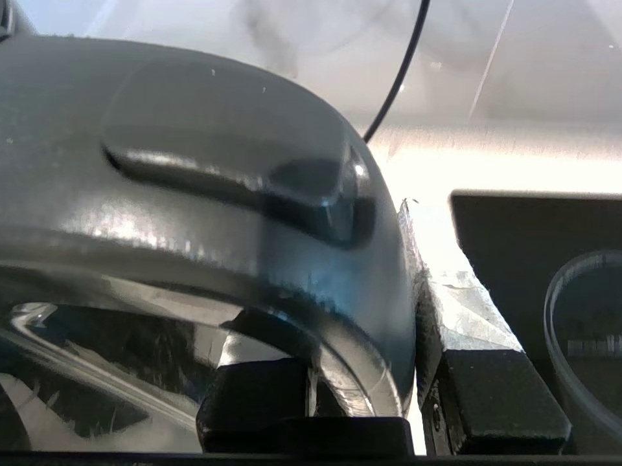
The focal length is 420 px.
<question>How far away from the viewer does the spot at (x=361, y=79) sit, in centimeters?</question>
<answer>Around 42.1 cm.</answer>
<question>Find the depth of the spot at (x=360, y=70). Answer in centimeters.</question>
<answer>Around 41.4 cm.</answer>
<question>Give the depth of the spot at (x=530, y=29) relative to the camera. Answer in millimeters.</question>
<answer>Around 384 mm.</answer>
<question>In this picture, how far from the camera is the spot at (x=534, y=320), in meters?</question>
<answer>Around 0.404 m.</answer>
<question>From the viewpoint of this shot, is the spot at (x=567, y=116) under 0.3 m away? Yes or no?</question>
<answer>No.</answer>
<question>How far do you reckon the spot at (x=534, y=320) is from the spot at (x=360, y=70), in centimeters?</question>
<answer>Around 29.9 cm.</answer>
